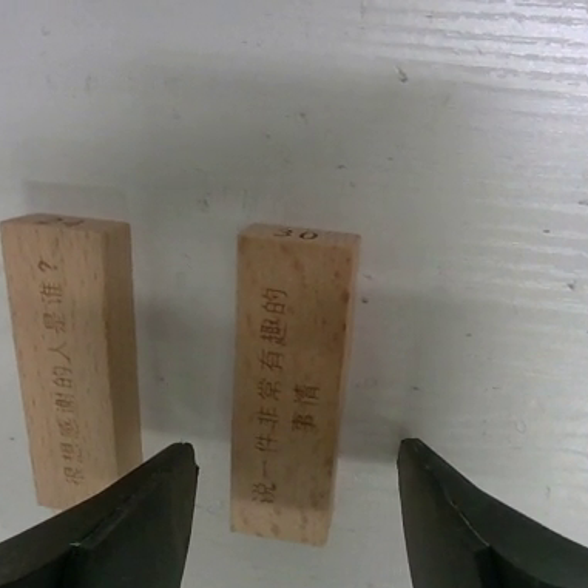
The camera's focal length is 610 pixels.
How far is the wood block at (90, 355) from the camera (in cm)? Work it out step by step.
Actual size ≈ 2.7 cm
Opposite edges: (19, 364), (134, 351)
Size in pixels = √((134 − 19)² + (364 − 351)²) = 116 px
Depth = focal length × actual size / size in pixels = 610 × 2.7 / 116 = 14.2 cm
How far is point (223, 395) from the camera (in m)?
0.155
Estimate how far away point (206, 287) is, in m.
0.144
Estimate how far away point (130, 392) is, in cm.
15.3
